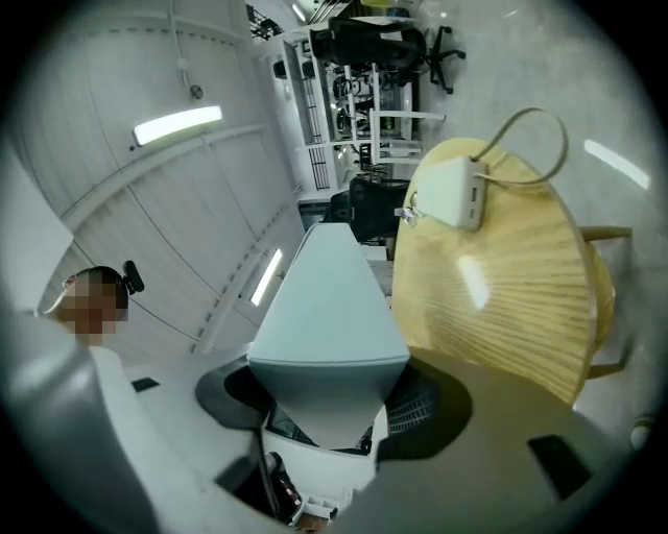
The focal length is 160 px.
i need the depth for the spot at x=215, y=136 5.4ft
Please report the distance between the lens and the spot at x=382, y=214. 4.3ft
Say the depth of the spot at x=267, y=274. 9.7ft
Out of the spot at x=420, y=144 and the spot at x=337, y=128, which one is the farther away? the spot at x=337, y=128
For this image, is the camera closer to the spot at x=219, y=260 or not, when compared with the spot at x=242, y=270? yes
